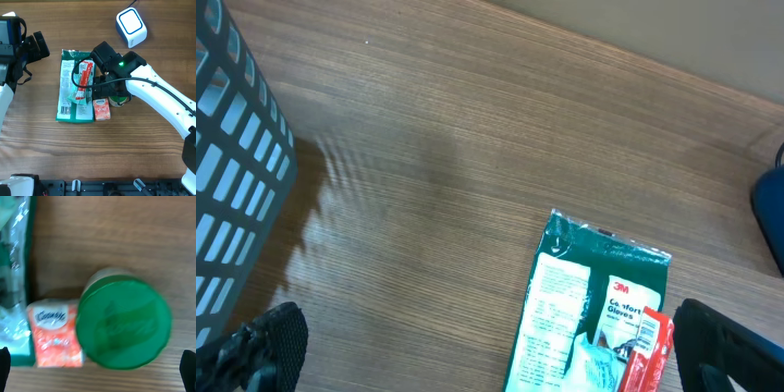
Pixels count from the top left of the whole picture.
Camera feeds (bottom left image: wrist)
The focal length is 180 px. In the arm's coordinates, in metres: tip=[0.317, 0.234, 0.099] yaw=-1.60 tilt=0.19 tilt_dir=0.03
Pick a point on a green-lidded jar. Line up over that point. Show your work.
Green-lidded jar: pixel (124, 321)
Where the gripper would land: (95, 336)
Error right in the image ≈ 0.019 m
Error up in the image ≈ 0.011 m
Image right, in the arm's axes = (cos(yaw), sin(yaw)) = (cos(-1.60), sin(-1.60)) = (-0.029, -1.000)
Image up, in the arm's axes = (-sin(yaw), cos(yaw)) = (1.000, -0.029)
Move = error right * image right + error up * image up = 0.019 * (-0.029, -1.000) + 0.011 * (1.000, -0.029) = (0.010, -0.019) m
New position = tip + move = (0.317, 0.234) + (0.010, -0.019) = (0.327, 0.215) m
Distance to move = sqrt(0.010^2 + (-0.019)^2) = 0.021 m
Lined up already (within 0.02 m)? 0.021 >= 0.02, so no
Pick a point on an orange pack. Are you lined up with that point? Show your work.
Orange pack: pixel (55, 334)
Where the gripper would land: (95, 336)
Error right in the image ≈ -0.042 m
Error up in the image ≈ -0.028 m
Image right, in the arm's axes = (cos(yaw), sin(yaw)) = (cos(-1.60), sin(-1.60)) = (-0.029, -1.000)
Image up, in the arm's axes = (-sin(yaw), cos(yaw)) = (1.000, -0.029)
Move = error right * image right + error up * image up = -0.042 * (-0.029, -1.000) + (-0.028) * (1.000, -0.029) = (-0.027, 0.043) m
New position = tip + move = (0.317, 0.234) + (-0.027, 0.043) = (0.290, 0.277) m
Distance to move = sqrt((-0.027)^2 + 0.043^2) = 0.051 m
Lined up (within 0.02 m)? 0.051 >= 0.02, so no
